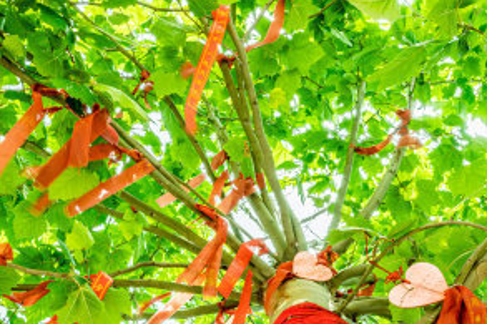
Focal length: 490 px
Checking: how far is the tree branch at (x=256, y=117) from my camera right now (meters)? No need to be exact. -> 1.24 m.
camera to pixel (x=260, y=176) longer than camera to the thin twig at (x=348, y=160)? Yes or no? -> No.
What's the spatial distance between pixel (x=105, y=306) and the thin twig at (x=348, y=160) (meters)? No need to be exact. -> 1.04 m.
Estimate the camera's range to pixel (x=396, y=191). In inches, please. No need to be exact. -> 67 in.
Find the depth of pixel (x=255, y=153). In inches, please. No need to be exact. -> 52 in.
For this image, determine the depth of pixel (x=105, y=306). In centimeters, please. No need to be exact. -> 93 cm.
